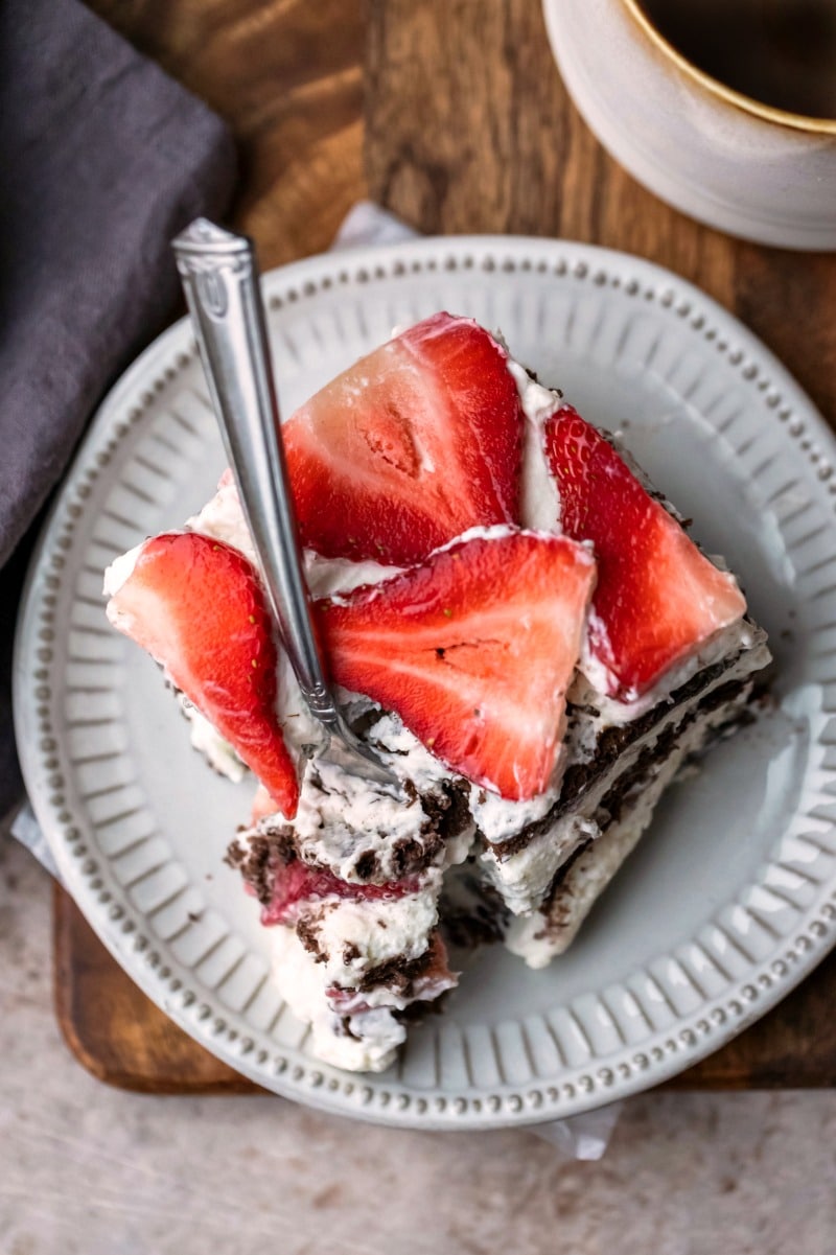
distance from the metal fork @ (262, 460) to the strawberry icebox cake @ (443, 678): 7.0 centimetres
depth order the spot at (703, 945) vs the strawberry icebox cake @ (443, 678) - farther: the spot at (703, 945)
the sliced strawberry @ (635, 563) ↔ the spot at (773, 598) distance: 9.1 centimetres
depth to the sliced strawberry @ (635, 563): 39.1 centimetres
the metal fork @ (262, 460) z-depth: 34.8 centimetres
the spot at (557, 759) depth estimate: 38.9 centimetres
